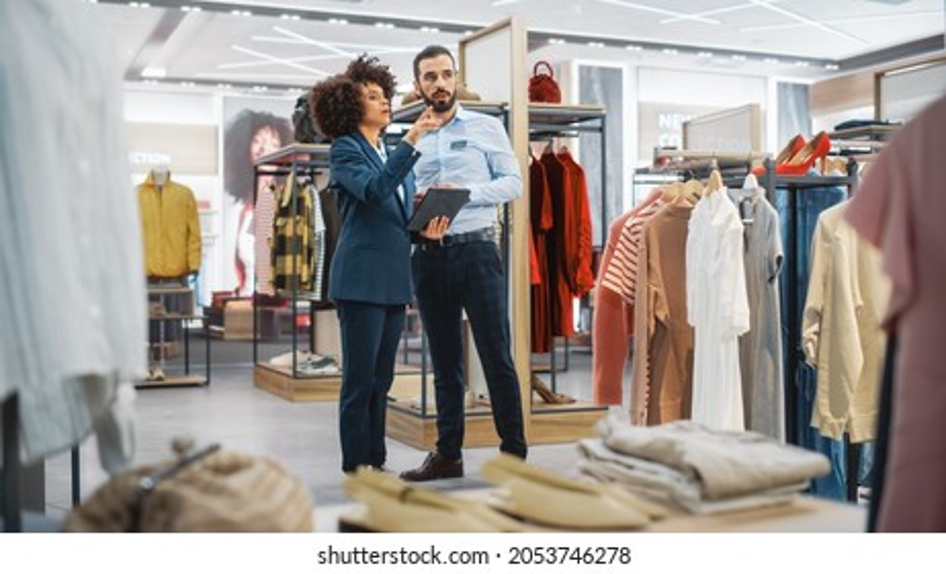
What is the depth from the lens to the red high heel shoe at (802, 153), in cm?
408.6
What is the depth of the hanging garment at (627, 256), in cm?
388.7
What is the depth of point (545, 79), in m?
5.727
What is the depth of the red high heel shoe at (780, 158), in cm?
429.7
